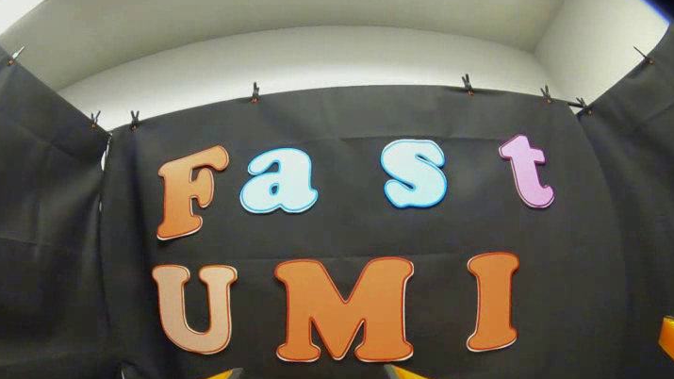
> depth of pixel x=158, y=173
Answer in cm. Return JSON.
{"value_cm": 103}
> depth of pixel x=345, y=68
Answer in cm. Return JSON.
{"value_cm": 170}
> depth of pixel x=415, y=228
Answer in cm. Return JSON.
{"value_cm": 85}
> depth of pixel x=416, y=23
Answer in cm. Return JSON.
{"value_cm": 202}
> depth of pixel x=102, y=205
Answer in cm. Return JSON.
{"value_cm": 93}
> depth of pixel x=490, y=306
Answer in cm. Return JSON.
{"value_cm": 73}
